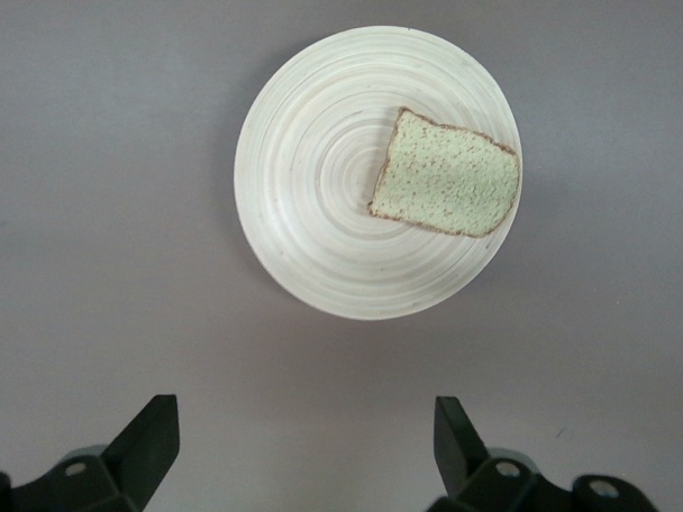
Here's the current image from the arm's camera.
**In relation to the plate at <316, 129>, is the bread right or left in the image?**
right

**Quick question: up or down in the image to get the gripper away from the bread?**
down

